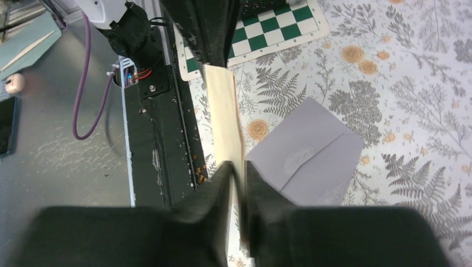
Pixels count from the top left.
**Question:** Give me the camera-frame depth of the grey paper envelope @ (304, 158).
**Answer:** ~420 millimetres

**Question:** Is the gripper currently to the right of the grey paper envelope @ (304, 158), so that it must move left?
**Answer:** No

